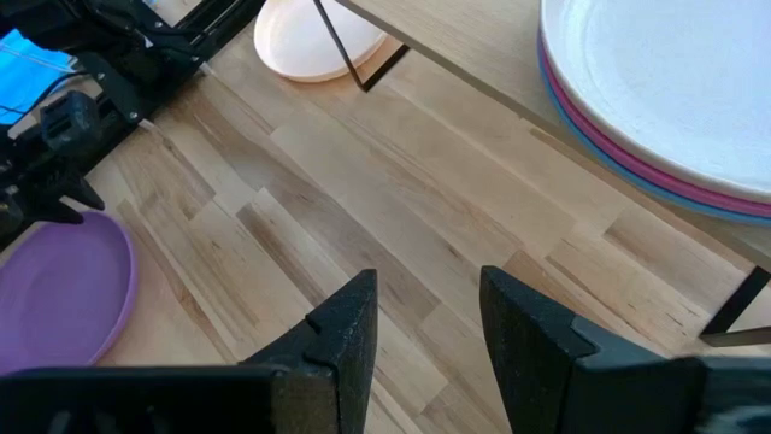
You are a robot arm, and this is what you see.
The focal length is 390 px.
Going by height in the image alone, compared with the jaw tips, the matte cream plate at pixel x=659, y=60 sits higher.
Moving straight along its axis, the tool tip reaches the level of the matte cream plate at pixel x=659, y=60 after 11.3 cm.
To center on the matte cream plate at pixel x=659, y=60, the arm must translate right.
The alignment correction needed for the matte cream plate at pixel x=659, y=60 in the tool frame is 12.2 cm right and 6.1 cm up.
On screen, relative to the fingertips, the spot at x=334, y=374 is lower.
